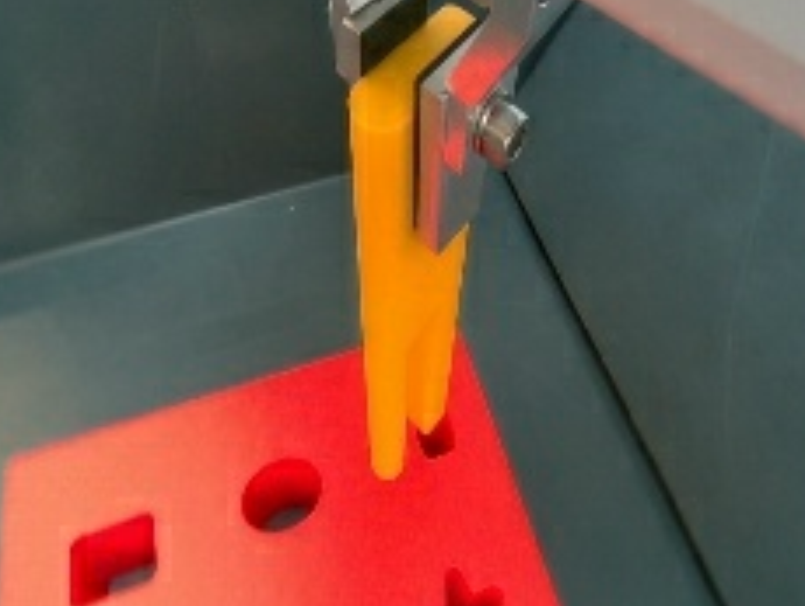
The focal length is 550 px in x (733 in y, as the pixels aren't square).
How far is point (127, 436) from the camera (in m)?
0.26
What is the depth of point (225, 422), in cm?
26.8
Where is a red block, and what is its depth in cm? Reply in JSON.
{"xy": [162, 586], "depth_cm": 23.2}
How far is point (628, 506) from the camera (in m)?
0.32
